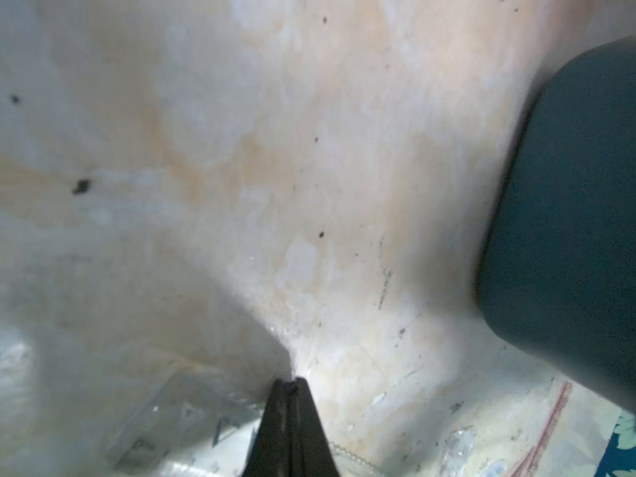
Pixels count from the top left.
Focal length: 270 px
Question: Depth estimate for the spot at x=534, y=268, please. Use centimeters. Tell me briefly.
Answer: Approximately 12.2cm.

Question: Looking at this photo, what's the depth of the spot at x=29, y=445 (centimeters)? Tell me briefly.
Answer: About 5.5cm from the camera.

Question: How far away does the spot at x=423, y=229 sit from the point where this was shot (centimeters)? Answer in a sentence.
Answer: The camera is 10.8cm from the spot at x=423, y=229.

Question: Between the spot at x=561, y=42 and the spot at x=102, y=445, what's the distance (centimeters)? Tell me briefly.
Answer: Estimated: 21.4cm.

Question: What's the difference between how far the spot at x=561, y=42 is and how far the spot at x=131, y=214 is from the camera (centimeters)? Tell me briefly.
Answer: Just about 6.8cm.

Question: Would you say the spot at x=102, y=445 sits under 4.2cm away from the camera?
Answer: no

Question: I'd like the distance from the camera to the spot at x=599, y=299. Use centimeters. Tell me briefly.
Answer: Around 10.6cm.

